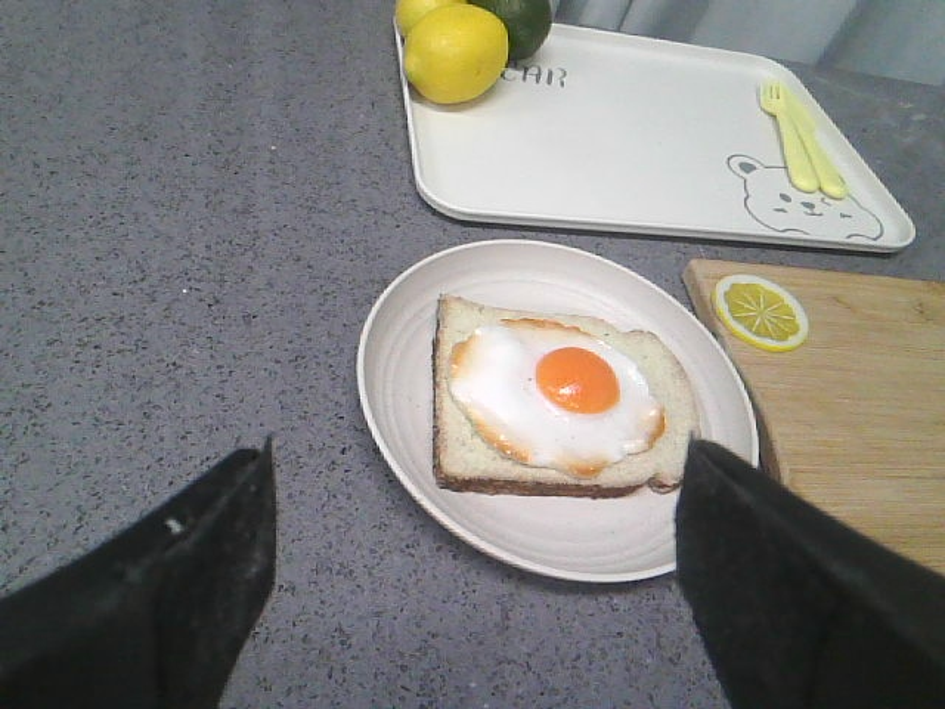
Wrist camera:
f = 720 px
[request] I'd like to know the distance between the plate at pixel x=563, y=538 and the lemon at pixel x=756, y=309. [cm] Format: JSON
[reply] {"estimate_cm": 20}
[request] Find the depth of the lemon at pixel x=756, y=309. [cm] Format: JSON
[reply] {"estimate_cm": 43}
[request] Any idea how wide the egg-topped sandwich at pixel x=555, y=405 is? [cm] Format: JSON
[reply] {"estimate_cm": 13}
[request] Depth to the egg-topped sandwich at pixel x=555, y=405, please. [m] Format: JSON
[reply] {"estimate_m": 0.34}
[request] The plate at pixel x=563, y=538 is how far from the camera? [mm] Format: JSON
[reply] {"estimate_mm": 321}
